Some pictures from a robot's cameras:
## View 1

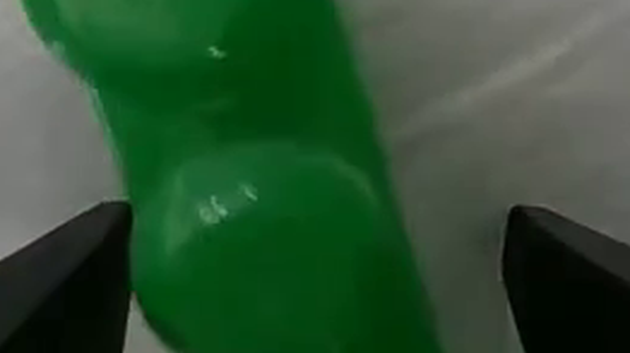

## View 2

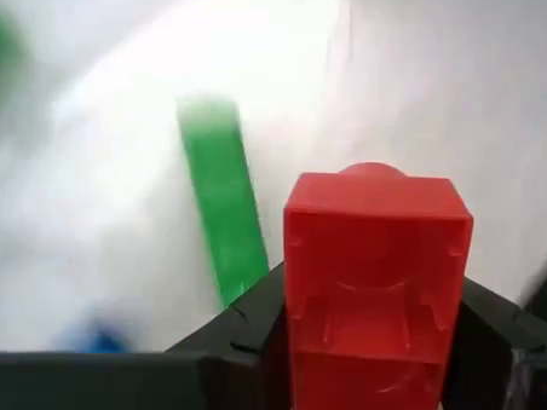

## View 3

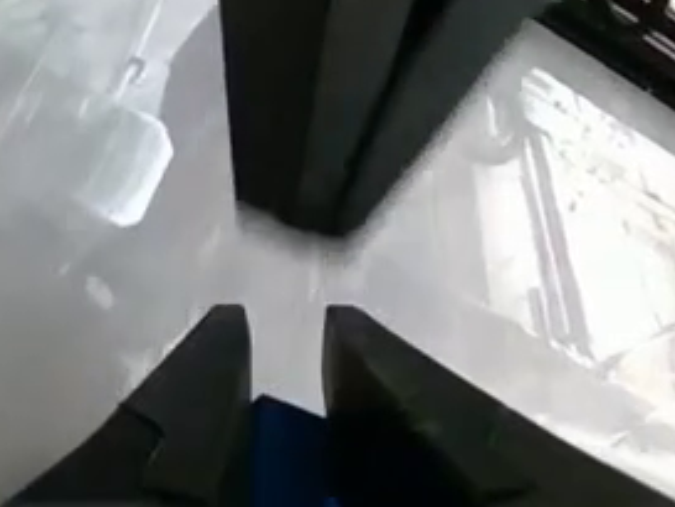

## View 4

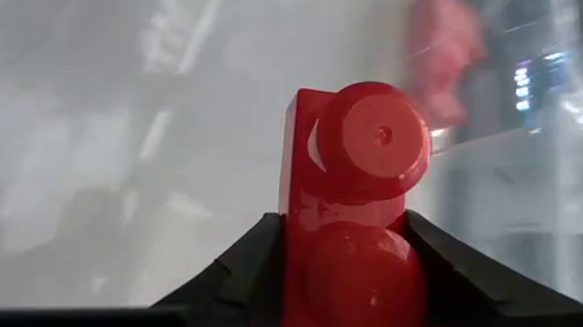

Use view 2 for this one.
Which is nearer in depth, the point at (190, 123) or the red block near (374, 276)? The red block near (374, 276).
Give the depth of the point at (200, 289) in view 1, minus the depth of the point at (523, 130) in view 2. -0.225 meters.
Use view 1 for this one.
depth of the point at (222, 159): About 0.086 meters.
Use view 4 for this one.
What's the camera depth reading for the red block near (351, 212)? About 0.095 meters.
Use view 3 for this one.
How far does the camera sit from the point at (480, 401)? About 0.080 meters.
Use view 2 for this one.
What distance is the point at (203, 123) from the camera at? About 0.230 meters.
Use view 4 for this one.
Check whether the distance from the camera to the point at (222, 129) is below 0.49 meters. Yes.
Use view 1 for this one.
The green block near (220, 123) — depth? About 0.088 meters.
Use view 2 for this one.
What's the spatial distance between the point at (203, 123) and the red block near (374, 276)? About 0.181 meters.
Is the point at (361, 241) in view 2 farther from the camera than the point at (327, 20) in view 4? No.
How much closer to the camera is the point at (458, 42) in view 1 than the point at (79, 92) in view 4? 0.072 meters.
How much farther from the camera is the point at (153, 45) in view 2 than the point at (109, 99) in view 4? 0.044 meters.
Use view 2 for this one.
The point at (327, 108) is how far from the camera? About 0.263 meters.
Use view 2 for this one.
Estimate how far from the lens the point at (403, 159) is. About 0.278 meters.
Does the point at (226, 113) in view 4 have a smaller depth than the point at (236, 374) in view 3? No.
